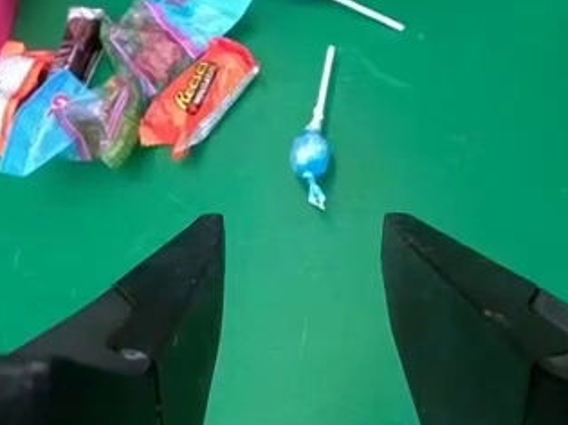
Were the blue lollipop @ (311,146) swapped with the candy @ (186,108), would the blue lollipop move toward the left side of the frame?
yes

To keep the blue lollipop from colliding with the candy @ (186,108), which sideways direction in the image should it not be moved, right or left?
left

